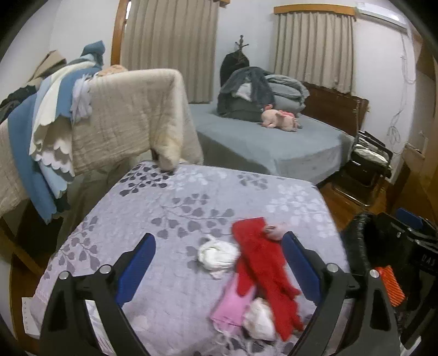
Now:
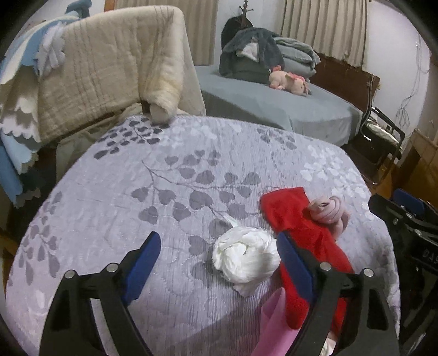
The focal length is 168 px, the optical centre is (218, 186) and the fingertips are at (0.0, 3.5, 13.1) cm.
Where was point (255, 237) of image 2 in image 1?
[222, 245]
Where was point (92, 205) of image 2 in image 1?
[123, 227]
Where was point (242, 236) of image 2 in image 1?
[214, 244]
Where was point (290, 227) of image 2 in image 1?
[249, 242]
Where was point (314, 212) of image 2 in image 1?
[265, 232]
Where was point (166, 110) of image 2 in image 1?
[171, 162]
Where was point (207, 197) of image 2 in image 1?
[198, 225]
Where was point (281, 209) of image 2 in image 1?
[244, 232]
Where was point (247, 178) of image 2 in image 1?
[225, 212]
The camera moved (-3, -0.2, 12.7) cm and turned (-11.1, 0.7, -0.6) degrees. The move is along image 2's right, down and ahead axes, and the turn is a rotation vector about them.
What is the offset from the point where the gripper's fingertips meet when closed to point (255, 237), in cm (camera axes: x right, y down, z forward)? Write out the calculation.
Match in image 1: (222, 245)
Lens distortion: small
With the camera's turn undone = (222, 245) rotated by (11.1, -0.7, 0.6) degrees = (219, 210)
Parallax in x = 219 - 255 = -36 px
Pixels from centre = 219 - 218 = 1 px
Depth = (focal length × move right - pixels from centre × move ahead) / parallax = (168 × (-3) - 1 × 12.7) / (-36) = (-504 - 12.7) / (-36) = -516.7 / (-36) = 14.4 cm
Right of the camera ≈ 3.3 cm
Down from the camera ≈ 4.6 cm
Offset = (right, down, depth) - fingertips = (3.3, 4.6, 14.4) - (0.0, 3.5, 13.1) = (3.3, 1.1, 1.3) cm
Would closing now pinch that exact spot? maybe
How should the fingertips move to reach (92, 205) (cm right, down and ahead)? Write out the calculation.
Match in image 1: (123, 227)
Lens distortion: too large to triangulate
Depth ≈ 17.1 cm
Right of the camera ≈ -16.3 cm
Down from the camera ≈ 2.4 cm
Offset = (right, down, depth) - fingertips = (-16.3, 2.4, 17.1) - (0.0, 3.5, 13.1) = (-16.3, -1.1, 4.0) cm
Would closing now pinch that exact spot? no
